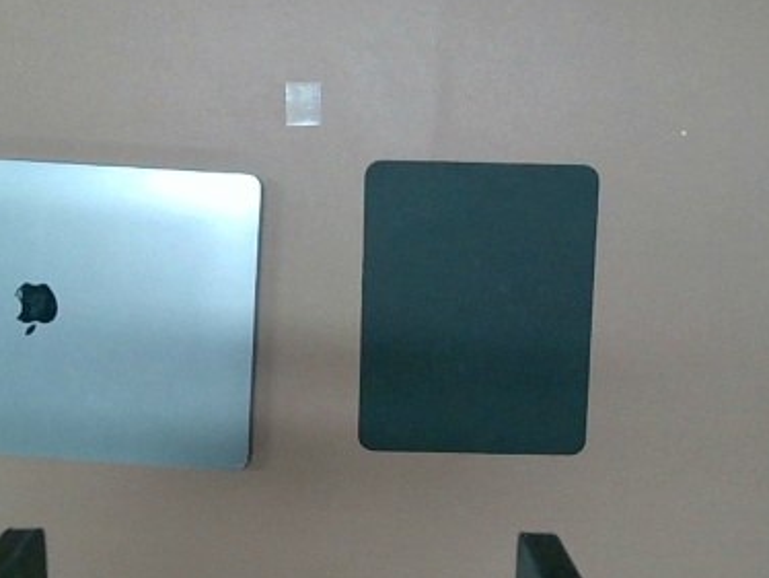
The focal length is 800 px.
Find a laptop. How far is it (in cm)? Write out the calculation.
Pixel: (27, 307)
Edge pixels: (32, 453), (49, 164)
Size in the image = √((49 - 32)² + (453 - 164)²) = 289 px
True size ≈ 20.7 cm
Depth = focal length · true size / size in the image = 800 · 20.7 / 289 = 57.3 cm
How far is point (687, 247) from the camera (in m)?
0.56
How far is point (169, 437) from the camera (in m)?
0.57
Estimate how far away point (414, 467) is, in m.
0.57
